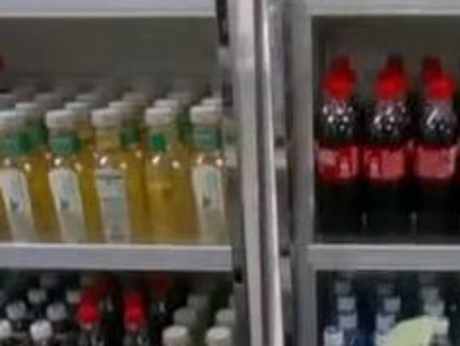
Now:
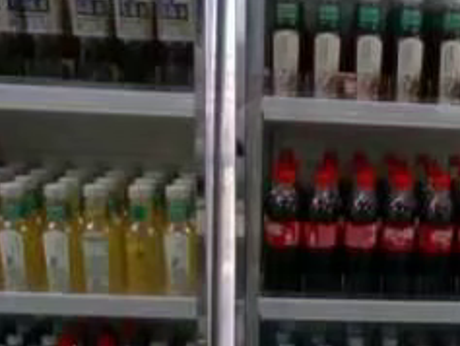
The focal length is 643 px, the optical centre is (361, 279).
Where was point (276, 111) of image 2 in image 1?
[324, 3]
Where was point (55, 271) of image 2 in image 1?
[67, 216]
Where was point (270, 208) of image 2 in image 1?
[321, 132]
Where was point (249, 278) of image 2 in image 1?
[298, 220]
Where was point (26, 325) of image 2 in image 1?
[49, 278]
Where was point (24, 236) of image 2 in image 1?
[28, 175]
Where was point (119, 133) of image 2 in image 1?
[142, 48]
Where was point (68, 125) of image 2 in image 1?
[84, 41]
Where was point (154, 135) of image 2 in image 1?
[183, 48]
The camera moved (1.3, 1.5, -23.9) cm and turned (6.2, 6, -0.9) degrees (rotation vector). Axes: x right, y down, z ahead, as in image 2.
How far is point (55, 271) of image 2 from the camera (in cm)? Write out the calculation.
In image 1: (67, 216)
Lens distortion: small
Corrected for the turn = (67, 216) rotated by (-6.2, -6, 0.9) degrees = (-16, 279)
Parallax in x = -16 - 55 = -71 px
Pixels from centre = -16 - 361 = -377 px
Depth = (focal length · move right - pixels from centre · move ahead) / parallax = (643 · 1.3 - (-377) · (-23.9)) / (-71) = (835.9 - 9010.3) / (-71) = -8174.4 / (-71) = 115.1 cm
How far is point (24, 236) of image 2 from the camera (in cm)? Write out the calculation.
In image 1: (28, 175)
Lens distortion: small
Corrected for the turn = (28, 175) rotated by (-6.2, -6, 0.9) degrees = (-56, 235)
Parallax in x = -56 - 24 = -80 px
Pixels from centre = -56 - 361 = -417 px
Depth = (focal length · move right - pixels from centre · move ahead) / parallax = (643 · 1.3 - (-417) · (-23.9)) / (-80) = (835.9 - 9966.3) / (-80) = -9130.4 / (-80) = 114.1 cm
